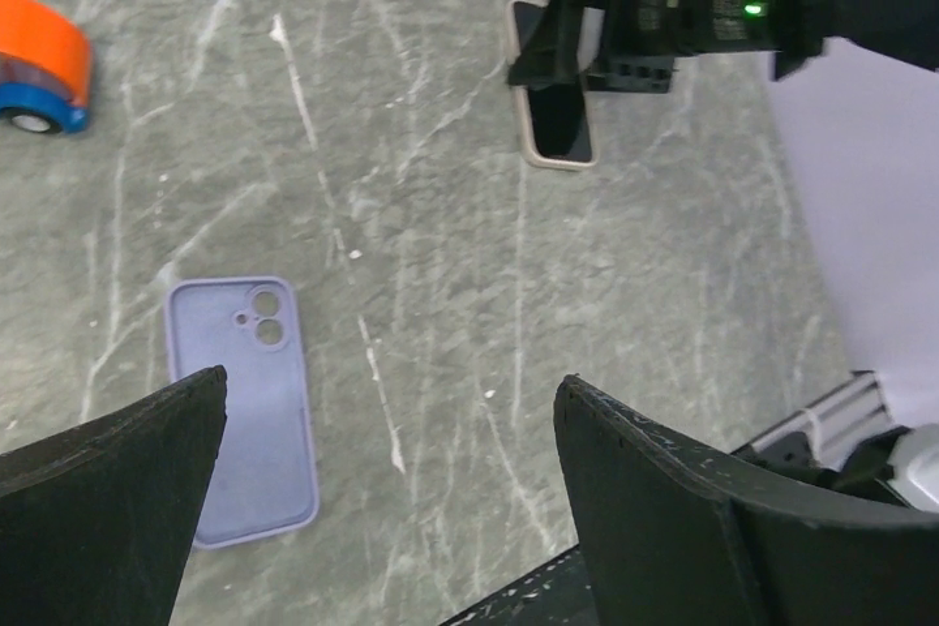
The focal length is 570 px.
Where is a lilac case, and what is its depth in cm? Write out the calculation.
Position in the image: (219, 312)
Endpoints: (224, 279), (261, 536)
Span in the image = sqrt((261 - 224)**2 + (536 - 279)**2) = 260 px
Actual span ~ 15.3 cm
Distance from the camera = focal length * actual span / span in the image = 570 * 15.3 / 260 = 33.5 cm
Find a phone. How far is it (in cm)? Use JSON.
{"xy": [557, 133], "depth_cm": 48.5}
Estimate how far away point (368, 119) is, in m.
0.409
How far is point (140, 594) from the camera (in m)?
0.103
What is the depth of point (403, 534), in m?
0.371
